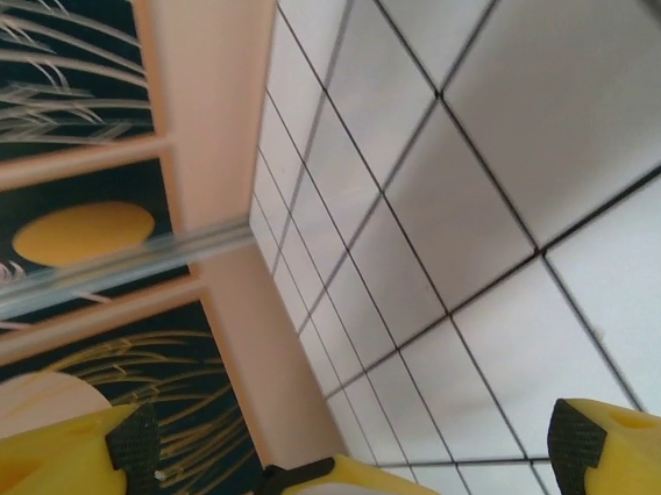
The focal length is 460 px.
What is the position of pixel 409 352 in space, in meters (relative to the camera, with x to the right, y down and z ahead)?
(0.065, 0.087, 0.375)

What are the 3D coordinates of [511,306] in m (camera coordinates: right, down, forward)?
(0.099, 0.032, 0.248)

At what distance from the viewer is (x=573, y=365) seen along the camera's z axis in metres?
0.22

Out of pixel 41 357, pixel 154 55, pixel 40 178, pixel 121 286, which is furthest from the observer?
pixel 121 286

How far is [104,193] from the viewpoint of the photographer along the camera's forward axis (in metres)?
0.60

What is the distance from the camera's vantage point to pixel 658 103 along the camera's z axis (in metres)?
0.15

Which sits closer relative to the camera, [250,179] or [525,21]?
[525,21]

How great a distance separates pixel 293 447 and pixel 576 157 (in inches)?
24.75

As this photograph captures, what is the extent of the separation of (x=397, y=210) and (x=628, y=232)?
0.17 metres

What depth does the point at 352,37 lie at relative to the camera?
31.1 cm

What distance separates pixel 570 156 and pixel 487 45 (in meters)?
0.07

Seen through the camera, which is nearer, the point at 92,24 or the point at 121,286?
the point at 92,24

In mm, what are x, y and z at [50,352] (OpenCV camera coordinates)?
(-416, 157, 685)

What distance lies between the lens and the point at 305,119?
42.3cm

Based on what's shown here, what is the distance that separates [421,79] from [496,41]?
5.9cm

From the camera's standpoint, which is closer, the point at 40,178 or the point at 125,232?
the point at 40,178

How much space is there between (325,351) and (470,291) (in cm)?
34.4

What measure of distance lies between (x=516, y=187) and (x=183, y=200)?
56.2 centimetres

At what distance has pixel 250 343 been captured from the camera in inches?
29.54

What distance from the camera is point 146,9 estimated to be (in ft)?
1.31

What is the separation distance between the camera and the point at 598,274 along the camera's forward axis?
7.58 inches

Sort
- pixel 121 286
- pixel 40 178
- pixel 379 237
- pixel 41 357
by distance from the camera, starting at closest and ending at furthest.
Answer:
1. pixel 379 237
2. pixel 40 178
3. pixel 41 357
4. pixel 121 286

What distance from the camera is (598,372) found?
0.21 meters
